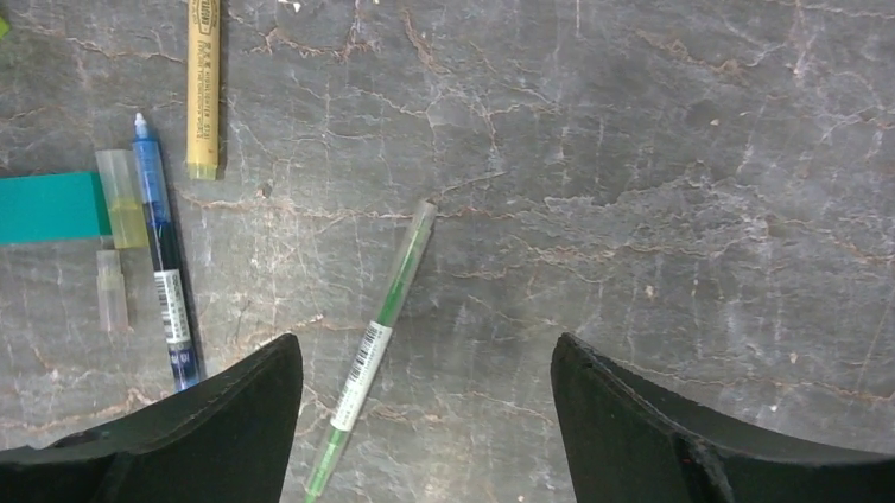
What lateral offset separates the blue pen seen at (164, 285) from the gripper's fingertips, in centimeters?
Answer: 10.6 cm left
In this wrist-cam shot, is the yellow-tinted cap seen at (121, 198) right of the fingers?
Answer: no
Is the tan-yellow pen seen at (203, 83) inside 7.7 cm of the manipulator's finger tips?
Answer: no
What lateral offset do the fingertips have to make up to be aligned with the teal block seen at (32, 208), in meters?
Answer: 0.153 m left
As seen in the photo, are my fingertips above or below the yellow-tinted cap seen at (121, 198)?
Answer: below
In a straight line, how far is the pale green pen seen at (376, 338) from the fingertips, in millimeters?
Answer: 68 mm
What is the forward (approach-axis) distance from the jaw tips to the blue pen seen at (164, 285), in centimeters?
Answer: 4.9 cm
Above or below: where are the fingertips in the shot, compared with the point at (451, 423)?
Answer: above
